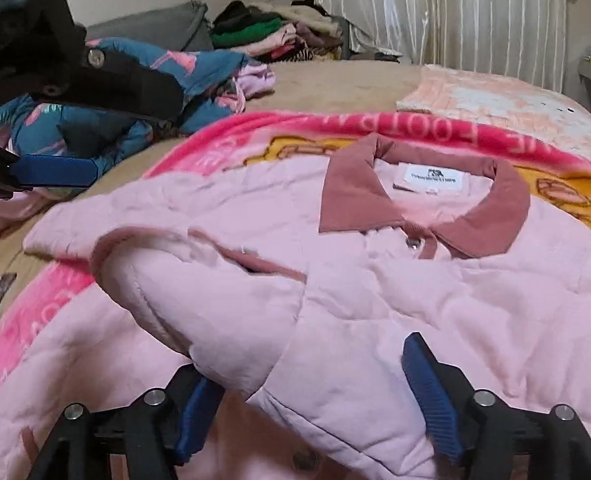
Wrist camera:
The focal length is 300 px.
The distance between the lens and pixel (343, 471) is 117 millimeters.
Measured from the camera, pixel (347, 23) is 1971 millimeters away.
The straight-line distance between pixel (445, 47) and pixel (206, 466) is 2630 millimeters.
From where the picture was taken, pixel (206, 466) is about 126 millimeters away.
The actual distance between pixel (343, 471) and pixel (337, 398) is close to 74 millimeters.
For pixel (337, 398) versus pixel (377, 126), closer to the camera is pixel (337, 398).
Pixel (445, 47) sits 1782 millimeters from the camera.
